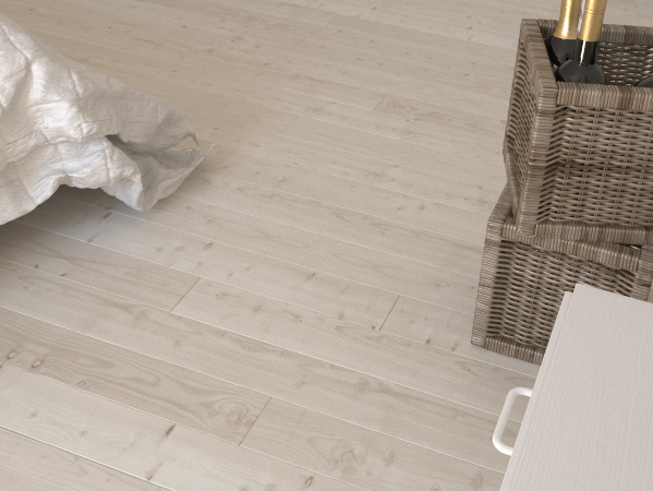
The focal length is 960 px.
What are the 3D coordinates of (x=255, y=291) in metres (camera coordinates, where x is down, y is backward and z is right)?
(0.08, -1.83, -0.13)

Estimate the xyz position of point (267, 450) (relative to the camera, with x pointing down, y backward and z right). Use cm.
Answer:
(31, -153, -9)

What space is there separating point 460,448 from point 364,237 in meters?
0.57

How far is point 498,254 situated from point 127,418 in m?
0.65

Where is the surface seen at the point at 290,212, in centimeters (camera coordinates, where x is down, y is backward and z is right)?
(-7, -205, -8)

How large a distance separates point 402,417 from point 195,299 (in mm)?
459

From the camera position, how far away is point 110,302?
180 cm

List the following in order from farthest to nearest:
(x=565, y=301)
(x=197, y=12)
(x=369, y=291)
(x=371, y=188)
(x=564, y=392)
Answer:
(x=197, y=12) > (x=371, y=188) > (x=369, y=291) > (x=565, y=301) > (x=564, y=392)

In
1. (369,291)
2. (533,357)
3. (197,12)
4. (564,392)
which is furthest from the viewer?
(197,12)

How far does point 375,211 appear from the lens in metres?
2.07

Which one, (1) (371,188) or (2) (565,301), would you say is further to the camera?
(1) (371,188)

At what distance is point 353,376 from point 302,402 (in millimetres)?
103

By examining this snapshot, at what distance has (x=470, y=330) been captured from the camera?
177cm

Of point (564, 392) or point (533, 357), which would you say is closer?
point (564, 392)

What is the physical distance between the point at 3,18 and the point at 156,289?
0.57 m

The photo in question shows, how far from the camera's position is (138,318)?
5.79 ft

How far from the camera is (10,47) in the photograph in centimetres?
173

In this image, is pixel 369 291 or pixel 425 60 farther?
pixel 425 60

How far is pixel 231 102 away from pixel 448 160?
0.59m

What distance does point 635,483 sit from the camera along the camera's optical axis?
91 centimetres

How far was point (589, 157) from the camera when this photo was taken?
4.79ft

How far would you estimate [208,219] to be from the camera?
2.02 m

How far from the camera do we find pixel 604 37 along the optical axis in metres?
1.58
